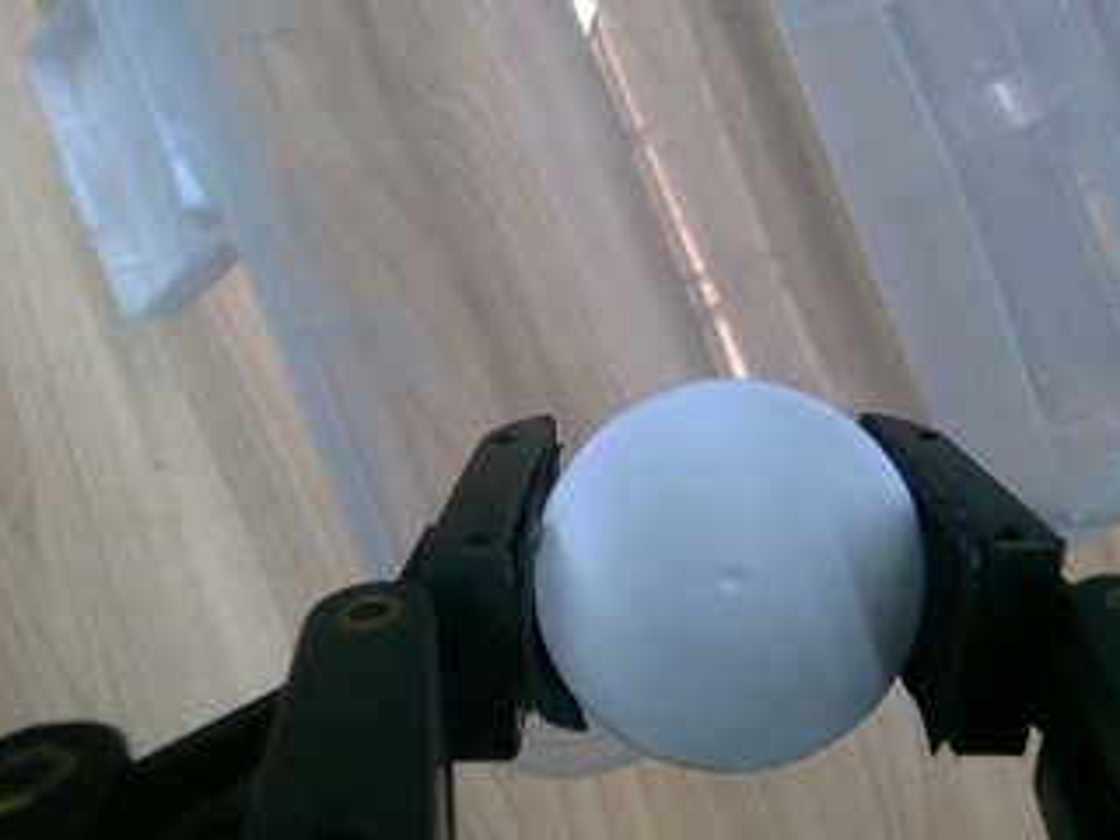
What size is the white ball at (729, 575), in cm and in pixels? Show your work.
Physical span ≈ 4.0 cm
Opposite edges: (729, 383), (729, 768)
Span in the image = 768 - 383 = 385 px
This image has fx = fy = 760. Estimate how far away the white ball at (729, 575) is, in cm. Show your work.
Distance from the camera = focal length · physical span / span in the image = 760 · 4.0 / 385 = 7.9 cm
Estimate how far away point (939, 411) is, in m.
0.277
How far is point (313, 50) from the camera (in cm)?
24.4
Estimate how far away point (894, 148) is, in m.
0.281
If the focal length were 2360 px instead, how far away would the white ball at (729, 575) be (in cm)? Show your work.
Distance from the camera = focal length · physical span / span in the image = 2360 · 4.0 / 385 = 24.5 cm
